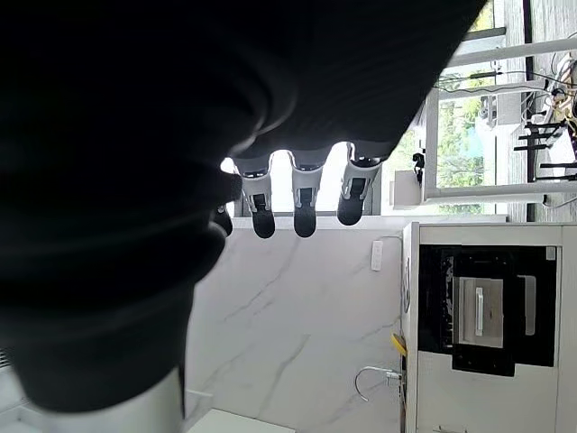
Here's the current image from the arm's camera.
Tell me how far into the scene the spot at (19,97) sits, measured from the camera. about 0.05 meters
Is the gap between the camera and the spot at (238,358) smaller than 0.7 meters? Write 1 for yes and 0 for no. 0
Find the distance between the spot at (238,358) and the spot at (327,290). about 0.53 meters
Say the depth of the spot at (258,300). about 1.35 meters
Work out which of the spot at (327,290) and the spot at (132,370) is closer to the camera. the spot at (132,370)
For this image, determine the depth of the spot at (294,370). about 1.27 meters
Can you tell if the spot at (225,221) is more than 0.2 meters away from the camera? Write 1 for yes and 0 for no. 0
